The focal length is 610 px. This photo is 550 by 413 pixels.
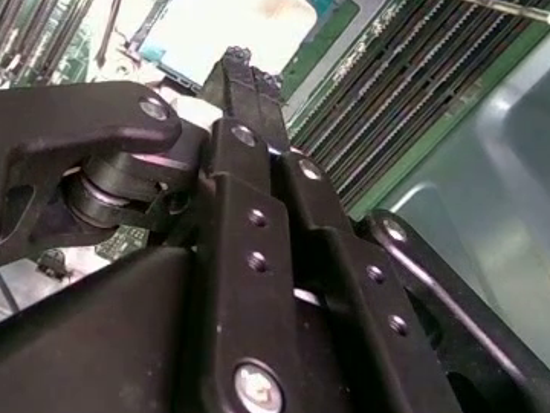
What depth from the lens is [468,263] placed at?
0.20 m

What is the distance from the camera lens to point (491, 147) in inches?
8.47

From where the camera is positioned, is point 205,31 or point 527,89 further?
point 527,89

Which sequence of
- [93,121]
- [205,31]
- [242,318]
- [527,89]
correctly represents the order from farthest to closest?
[527,89] > [205,31] > [93,121] > [242,318]

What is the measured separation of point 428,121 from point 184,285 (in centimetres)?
16.2

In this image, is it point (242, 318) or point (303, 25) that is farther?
point (303, 25)

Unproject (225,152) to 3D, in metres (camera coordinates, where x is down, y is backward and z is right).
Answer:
(-0.010, -0.110, -0.009)

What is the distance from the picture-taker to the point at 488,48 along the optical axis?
0.21 meters

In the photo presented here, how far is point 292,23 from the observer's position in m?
0.20

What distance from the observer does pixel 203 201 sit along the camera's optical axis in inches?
3.88

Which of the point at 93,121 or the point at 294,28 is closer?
the point at 93,121

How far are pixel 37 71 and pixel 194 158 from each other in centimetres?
11.7

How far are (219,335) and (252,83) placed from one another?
0.309 feet

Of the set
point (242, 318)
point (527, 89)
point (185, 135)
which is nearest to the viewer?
point (242, 318)

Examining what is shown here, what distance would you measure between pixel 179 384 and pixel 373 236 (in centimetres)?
6.2

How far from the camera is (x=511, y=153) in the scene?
0.21 meters

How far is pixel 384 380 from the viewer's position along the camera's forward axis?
78mm

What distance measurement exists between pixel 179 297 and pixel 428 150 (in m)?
0.17

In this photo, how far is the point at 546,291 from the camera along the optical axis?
0.565 feet

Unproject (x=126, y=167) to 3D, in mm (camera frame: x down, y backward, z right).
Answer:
(-7, -104, -26)

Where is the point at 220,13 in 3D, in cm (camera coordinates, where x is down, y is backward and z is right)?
(-6.2, -19.0, -1.7)

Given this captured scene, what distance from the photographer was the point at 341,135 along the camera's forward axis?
0.23m

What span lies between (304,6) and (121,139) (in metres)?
0.11
